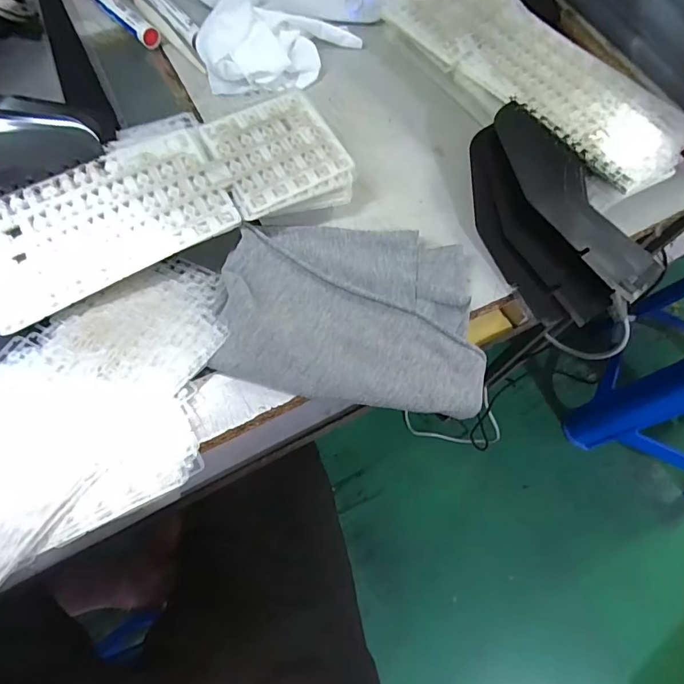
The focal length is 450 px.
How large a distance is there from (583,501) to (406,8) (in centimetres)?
115.2

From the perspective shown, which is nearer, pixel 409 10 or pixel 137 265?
pixel 137 265

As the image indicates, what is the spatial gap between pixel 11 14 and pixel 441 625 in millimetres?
1200

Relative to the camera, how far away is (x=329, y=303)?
0.291 m

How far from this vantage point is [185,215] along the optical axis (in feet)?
0.941

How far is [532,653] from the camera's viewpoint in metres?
0.989

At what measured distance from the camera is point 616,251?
11.18 inches

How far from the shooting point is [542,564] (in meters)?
1.069

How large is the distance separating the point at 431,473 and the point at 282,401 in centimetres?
91.8

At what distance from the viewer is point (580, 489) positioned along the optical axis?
3.725ft

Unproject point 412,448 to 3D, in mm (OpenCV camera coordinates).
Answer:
(173, 263, 1109)

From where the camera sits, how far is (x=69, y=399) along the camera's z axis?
0.249 metres

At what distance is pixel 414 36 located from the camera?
360 mm

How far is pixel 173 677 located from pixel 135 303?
0.357m

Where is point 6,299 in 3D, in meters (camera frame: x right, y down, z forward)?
(-0.201, -0.025, 0.268)

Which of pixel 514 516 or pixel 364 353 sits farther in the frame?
pixel 514 516

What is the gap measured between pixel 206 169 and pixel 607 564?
1.245 meters

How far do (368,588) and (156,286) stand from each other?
36.28 inches

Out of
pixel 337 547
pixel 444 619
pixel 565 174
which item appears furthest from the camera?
pixel 444 619

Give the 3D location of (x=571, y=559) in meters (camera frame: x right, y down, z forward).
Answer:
(0.547, 0.517, 1.076)

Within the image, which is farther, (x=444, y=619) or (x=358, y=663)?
(x=444, y=619)

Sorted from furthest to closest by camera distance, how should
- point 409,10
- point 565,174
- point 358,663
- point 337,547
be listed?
point 337,547 → point 358,663 → point 409,10 → point 565,174

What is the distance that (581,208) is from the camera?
292 millimetres
